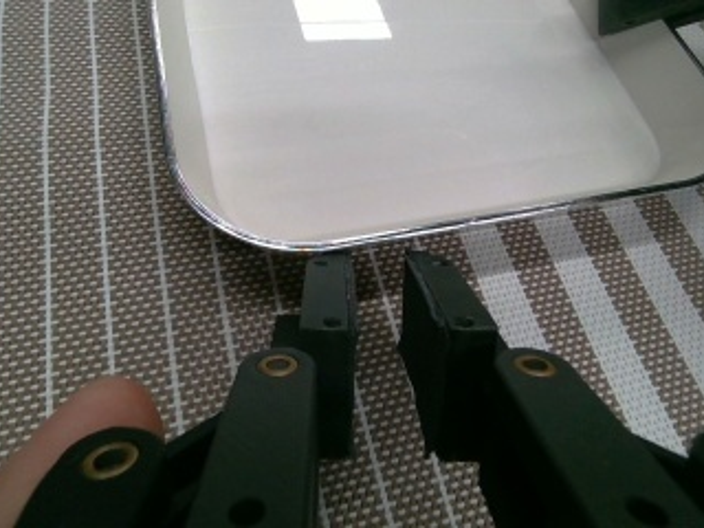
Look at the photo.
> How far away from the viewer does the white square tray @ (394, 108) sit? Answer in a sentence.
I'd estimate 0.135 meters.
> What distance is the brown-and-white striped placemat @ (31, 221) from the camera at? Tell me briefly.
Looks like 0.113 meters.
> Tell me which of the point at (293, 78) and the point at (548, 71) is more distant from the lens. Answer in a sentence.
The farther one is the point at (548, 71).
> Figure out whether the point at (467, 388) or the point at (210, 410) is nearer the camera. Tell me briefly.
Closer: the point at (467, 388)
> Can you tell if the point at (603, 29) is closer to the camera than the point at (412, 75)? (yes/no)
no
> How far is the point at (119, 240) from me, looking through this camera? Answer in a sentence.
I'd estimate 0.114 meters.
